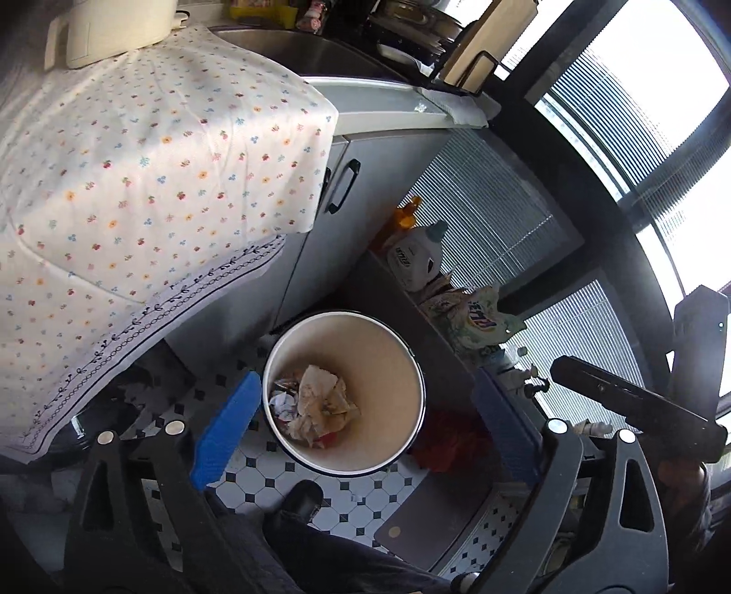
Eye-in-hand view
Give me the range from the camera to the spot at pixel (193, 187). I need it in cm. Answer in JSON.
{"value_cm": 19.7}
Estimate depth: the white bin near (402, 365). I need it in cm. Answer in JSON.
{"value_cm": 44.2}
Is the spot at pixel (470, 267) farther from the camera than the spot at pixel (140, 269), or is it the other way around? Answer in JSON.
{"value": "spot at pixel (470, 267)"}
